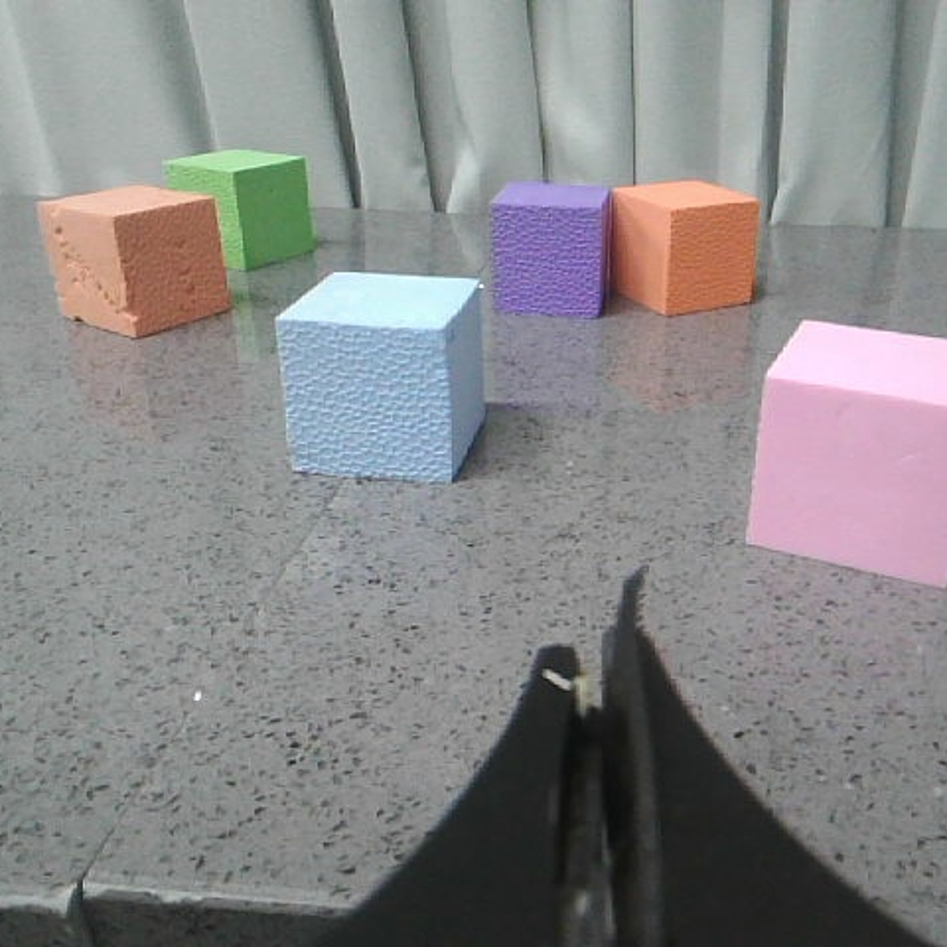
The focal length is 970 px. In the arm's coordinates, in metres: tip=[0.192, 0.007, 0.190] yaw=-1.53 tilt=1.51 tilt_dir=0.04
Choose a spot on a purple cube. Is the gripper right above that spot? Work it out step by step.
Purple cube: at (549, 227)
Going straight down, the gripper lands: below the image
Error right in the image ≈ -0.023 m
Error up in the image ≈ 0.423 m
Image right, in the arm's axes = (cos(yaw), sin(yaw)) = (cos(-1.53), sin(-1.53)) = (0.041, -0.999)
Image up, in the arm's axes = (-sin(yaw), cos(yaw)) = (0.999, 0.041)
Move = error right · image right + error up · image up = -0.023 · (0.041, -0.999) + 0.423 · (0.999, 0.041) = (0.422, 0.040) m
Goal = tip + move = (0.192, 0.007) + (0.422, 0.040) = (0.614, 0.047) m
Distance to move = √(0.422² + 0.040²) = 0.424 m
Lined up (within 0.02 m)? 0.424 ≥ 0.02, so no
